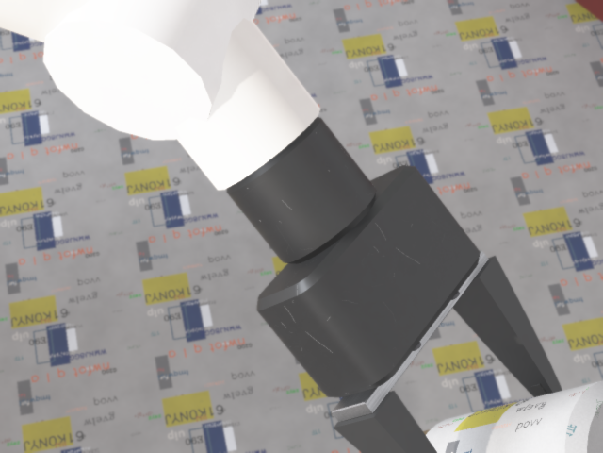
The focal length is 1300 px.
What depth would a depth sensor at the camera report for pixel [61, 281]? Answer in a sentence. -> That's 1.78 meters.
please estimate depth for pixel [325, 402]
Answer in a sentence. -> It's about 1.69 meters away.
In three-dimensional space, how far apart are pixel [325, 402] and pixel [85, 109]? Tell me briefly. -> Roughly 1.20 meters.
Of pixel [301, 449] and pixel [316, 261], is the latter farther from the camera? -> no
